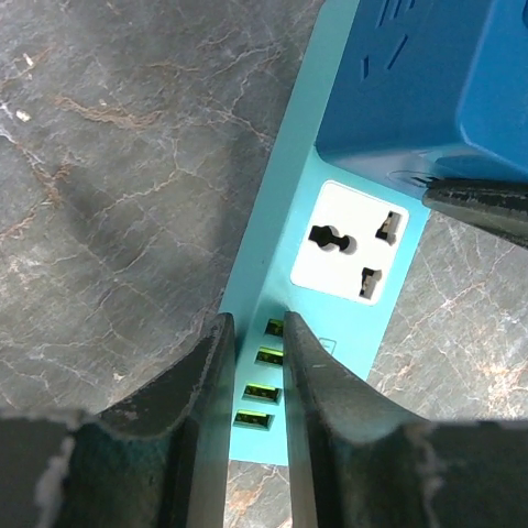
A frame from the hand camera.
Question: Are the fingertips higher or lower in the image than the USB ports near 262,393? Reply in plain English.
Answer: In the image, the fingertips appear higher than the USB ports near 262,393.

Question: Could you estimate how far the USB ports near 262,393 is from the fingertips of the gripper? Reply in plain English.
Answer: Right now, the USB ports near 262,393 is 24 mm from the gripper tips.

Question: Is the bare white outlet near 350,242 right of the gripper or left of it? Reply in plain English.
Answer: Measured against the claw, the bare white outlet near 350,242 lies right.

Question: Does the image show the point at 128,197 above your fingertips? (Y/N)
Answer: Y.

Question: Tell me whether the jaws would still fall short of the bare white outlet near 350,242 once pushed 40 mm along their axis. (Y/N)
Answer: N

